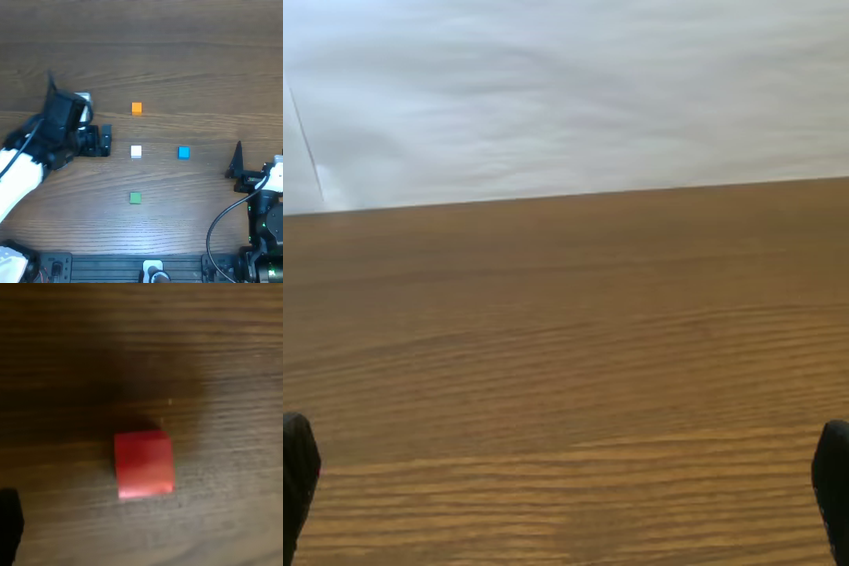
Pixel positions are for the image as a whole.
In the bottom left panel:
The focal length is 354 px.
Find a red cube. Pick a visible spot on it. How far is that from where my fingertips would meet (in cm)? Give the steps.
Where the fingertips would meet: pixel (188, 511), depth ≈ 9.7 cm
Red cube: pixel (142, 464), depth ≈ 16.4 cm
Ahead = object depth - fingertip depth = 16.4 - 9.7 = 6.7 cm
Right of the fingertips ≈ -2.1 cm
Down from the fingertips ≈ 0.3 cm
Straight-line distance = √(ahead² + right² + down²) = √(6.7² + (-2.1)² + 0.3²) = 7.0 cm
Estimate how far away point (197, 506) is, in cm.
19.6
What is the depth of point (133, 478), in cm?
16.2
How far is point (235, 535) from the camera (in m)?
0.201
